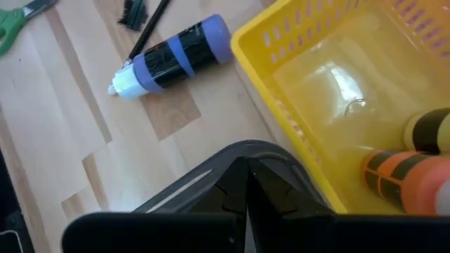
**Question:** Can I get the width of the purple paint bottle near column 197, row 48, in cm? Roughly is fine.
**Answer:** 3 centimetres

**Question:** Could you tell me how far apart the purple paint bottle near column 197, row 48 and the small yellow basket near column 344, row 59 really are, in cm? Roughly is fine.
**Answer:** 10 centimetres

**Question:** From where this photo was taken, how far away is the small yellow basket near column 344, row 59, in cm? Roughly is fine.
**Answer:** 16 centimetres

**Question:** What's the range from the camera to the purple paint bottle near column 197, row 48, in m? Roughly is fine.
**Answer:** 0.16 metres

